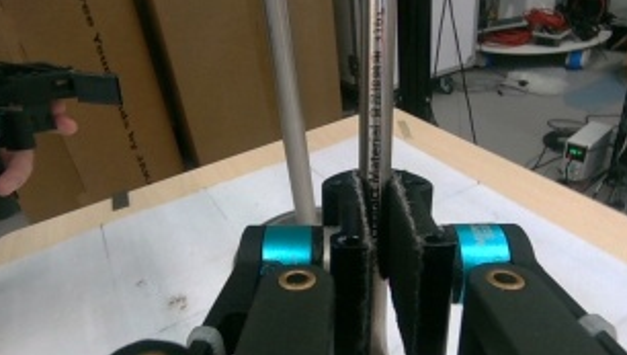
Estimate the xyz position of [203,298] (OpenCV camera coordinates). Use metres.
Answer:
(-0.095, 0.105, 0.387)

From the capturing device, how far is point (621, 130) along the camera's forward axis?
145.2 cm

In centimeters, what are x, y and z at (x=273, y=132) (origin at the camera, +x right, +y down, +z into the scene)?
(-18.3, -20.8, 208.7)

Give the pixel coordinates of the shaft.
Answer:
(375,70)

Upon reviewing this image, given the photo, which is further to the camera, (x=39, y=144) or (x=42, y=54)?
(x=39, y=144)

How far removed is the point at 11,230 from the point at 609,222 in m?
2.066

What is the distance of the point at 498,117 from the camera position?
2185 millimetres

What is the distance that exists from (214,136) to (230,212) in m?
1.453

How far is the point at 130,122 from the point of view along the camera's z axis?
156.6cm

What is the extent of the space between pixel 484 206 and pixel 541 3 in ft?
9.752

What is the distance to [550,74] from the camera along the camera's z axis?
259.1 cm

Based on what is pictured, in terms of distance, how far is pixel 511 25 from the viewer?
2.767 meters

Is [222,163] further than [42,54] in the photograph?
No

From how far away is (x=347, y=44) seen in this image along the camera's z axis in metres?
2.289

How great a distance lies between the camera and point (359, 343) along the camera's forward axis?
7.9 cm

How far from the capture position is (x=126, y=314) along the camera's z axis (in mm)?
382

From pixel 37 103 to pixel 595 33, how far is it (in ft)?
10.414

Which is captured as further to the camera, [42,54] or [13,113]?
[42,54]
